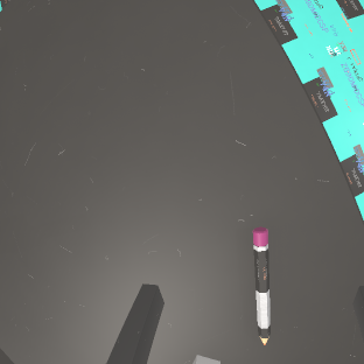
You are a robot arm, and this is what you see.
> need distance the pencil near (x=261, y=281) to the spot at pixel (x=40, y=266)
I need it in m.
0.21
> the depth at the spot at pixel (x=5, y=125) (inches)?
8
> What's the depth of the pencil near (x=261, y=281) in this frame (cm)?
18
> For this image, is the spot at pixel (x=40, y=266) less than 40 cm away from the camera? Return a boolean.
true
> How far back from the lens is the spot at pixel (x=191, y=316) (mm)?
211
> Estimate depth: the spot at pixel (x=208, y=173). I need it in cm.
18
